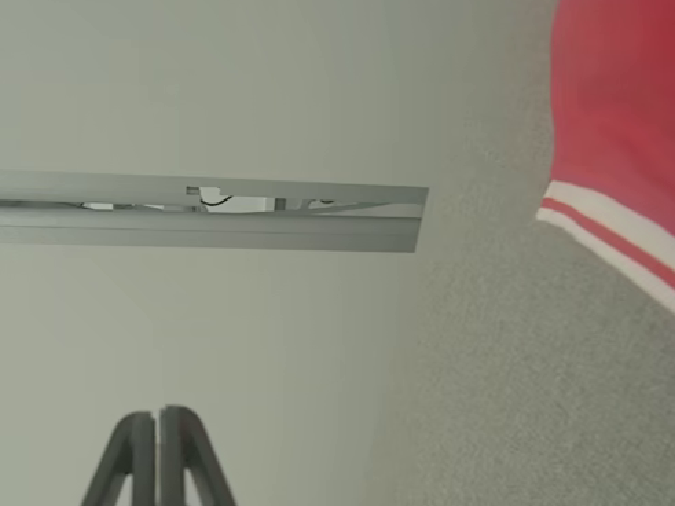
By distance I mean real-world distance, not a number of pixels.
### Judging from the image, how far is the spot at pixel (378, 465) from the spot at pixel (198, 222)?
0.365 m

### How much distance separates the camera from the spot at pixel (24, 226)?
0.695 m

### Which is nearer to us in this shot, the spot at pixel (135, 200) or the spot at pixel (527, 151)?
The spot at pixel (527, 151)

